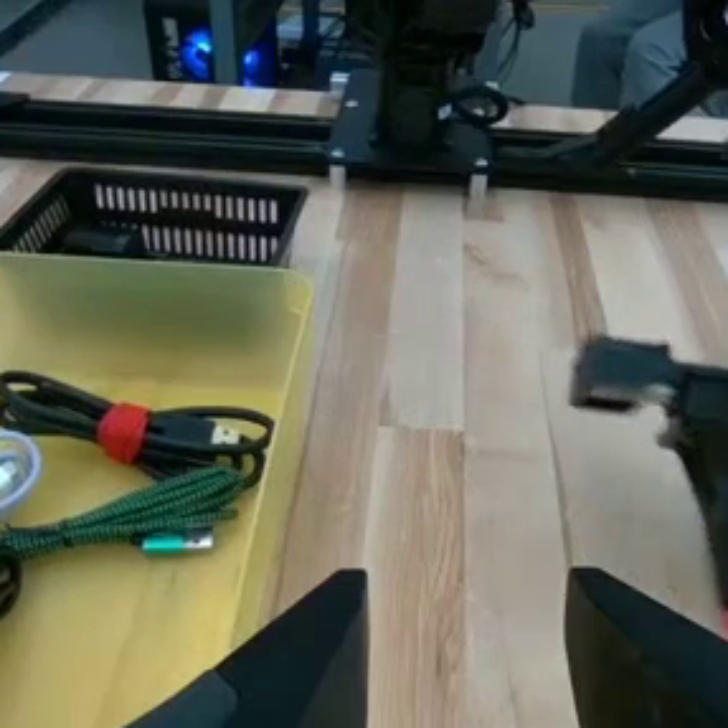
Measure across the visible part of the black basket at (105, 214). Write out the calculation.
Physical size ≈ 15.0 cm
Opposite edges: (20, 209), (291, 223)
Apparent size = √((291 − 20)² + (223 − 209)²) = 271 px
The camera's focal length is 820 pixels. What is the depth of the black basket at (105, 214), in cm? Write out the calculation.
Depth = focal length × physical size ÷ apparent size = 820 × 15.0 ÷ 271 = 45.4 cm
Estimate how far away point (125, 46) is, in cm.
343.4
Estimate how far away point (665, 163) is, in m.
0.648
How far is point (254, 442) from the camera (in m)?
0.375
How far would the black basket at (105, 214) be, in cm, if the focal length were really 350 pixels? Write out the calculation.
Depth = focal length × physical size ÷ apparent size = 350 × 15.0 ÷ 271 = 19.4 cm
